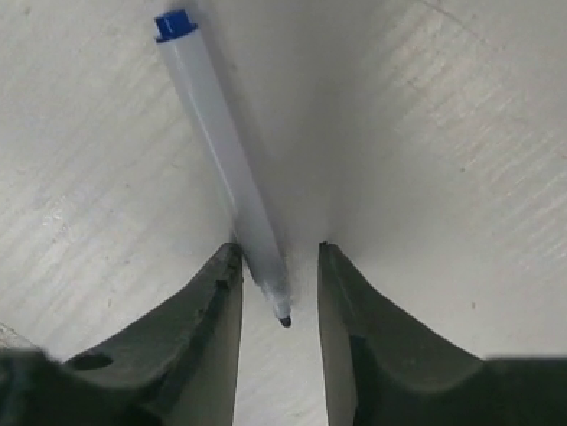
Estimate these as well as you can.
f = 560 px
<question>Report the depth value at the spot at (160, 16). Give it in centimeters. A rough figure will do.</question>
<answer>Approximately 12 centimeters.</answer>
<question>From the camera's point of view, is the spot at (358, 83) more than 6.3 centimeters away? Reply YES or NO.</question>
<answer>YES.</answer>
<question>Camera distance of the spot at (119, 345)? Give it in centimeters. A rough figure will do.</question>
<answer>Approximately 8 centimeters.</answer>
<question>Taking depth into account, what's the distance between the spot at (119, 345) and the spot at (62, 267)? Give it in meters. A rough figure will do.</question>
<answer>Approximately 0.08 meters.</answer>
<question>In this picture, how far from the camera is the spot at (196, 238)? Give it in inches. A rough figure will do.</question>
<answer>Approximately 6 inches.</answer>
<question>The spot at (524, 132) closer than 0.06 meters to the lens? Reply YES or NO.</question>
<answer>NO.</answer>
